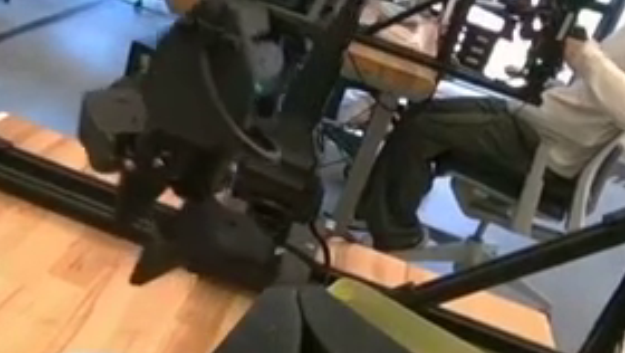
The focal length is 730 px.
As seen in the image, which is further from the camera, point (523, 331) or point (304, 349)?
point (523, 331)

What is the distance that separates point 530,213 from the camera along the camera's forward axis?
2551 mm

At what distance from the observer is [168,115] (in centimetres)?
40.4

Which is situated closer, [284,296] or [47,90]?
[284,296]

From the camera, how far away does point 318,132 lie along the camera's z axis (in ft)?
2.49

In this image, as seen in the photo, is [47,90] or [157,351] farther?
[47,90]

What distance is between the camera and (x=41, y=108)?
3270 mm

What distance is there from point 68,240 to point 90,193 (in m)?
0.09

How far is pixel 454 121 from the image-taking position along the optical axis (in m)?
2.49

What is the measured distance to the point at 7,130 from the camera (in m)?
0.92

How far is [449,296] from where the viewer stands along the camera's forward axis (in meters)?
0.78

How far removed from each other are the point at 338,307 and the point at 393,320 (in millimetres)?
647

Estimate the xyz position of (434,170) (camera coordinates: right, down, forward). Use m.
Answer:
(0.418, -0.017, 2.597)

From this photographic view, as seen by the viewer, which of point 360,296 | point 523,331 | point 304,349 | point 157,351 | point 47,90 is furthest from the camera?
point 47,90

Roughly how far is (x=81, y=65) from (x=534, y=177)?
2.53m

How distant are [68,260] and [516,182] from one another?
2.07 m

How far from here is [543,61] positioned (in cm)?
225.3

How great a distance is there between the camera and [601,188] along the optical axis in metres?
2.56

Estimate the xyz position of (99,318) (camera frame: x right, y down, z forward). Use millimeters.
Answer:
(-202, 134, 662)

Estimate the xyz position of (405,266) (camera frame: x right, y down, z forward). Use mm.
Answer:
(119, 120, 967)

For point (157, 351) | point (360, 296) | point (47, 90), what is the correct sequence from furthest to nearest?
1. point (47, 90)
2. point (360, 296)
3. point (157, 351)

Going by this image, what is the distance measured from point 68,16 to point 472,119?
3141 millimetres

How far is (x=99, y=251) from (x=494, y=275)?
41.5cm
